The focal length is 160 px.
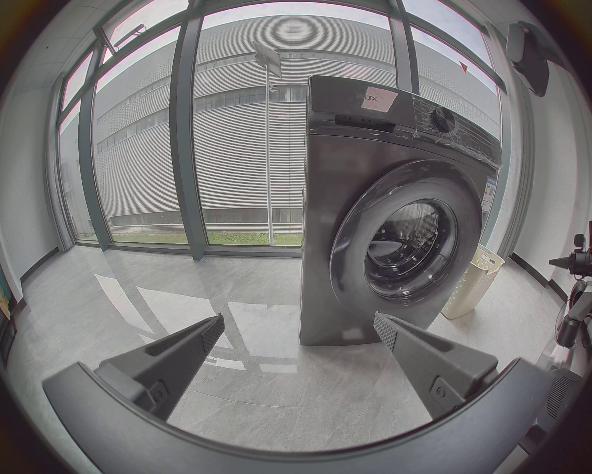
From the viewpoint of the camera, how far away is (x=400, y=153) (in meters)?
0.263

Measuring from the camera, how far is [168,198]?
41.64 inches

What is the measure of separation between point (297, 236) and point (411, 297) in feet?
2.900

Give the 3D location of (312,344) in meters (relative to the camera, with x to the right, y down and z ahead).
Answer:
(0.065, 0.428, 0.559)

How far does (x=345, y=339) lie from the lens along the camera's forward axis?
0.539 metres

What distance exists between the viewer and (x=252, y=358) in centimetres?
52.0

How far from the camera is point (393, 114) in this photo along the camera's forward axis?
0.225 meters

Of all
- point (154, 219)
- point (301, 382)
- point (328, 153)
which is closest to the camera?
point (328, 153)

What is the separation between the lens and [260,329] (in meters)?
0.645

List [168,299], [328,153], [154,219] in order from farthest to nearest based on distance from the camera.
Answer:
[154,219], [168,299], [328,153]

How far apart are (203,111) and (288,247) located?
1161 millimetres

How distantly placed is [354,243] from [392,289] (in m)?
0.275

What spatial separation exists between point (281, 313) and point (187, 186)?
3.256ft

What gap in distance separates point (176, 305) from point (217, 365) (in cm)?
43.7

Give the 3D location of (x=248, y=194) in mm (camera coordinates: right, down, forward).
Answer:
(-330, -293, 1074)

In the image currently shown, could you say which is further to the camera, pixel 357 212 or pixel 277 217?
pixel 277 217

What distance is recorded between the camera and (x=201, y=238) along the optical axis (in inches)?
44.85

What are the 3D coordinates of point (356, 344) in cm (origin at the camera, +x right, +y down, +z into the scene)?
(25.3, 45.0, 56.3)

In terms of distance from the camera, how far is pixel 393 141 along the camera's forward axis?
0.252 metres

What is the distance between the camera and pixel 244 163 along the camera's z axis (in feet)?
3.222

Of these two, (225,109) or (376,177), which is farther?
(225,109)

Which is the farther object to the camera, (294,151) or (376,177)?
(294,151)

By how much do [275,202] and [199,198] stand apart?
58.0 cm
